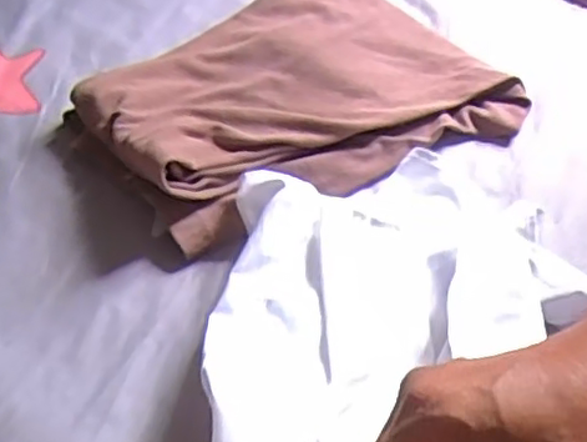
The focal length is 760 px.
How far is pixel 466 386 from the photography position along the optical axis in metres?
0.304

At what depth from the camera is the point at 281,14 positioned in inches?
27.41

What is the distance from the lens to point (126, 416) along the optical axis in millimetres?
525

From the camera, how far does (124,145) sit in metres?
0.585

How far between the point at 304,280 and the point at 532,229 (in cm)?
16.7

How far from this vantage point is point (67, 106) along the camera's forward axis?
0.646 metres

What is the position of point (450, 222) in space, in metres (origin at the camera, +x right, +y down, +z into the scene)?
(0.119, 0.001, 0.575)

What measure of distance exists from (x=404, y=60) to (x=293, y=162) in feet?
0.501

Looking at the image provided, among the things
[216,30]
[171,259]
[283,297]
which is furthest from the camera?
[216,30]

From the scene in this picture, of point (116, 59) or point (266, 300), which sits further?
point (116, 59)

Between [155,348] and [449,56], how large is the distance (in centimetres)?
35.8

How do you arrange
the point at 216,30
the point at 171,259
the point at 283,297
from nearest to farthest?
the point at 283,297 → the point at 171,259 → the point at 216,30

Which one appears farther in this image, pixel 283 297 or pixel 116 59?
pixel 116 59

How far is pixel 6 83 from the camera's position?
703mm

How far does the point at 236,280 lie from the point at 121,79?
21.3 cm

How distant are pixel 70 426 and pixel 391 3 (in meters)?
0.471

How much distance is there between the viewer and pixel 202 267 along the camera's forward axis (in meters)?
0.578

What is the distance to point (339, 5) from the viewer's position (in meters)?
0.710

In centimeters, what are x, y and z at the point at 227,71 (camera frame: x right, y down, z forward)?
(-5.7, -12.9, 66.0)

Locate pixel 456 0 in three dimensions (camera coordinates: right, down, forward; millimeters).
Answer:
(159, -214, 731)

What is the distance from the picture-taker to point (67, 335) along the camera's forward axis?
21.88 inches

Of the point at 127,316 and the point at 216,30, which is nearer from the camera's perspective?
the point at 127,316

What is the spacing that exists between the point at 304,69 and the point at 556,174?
228mm
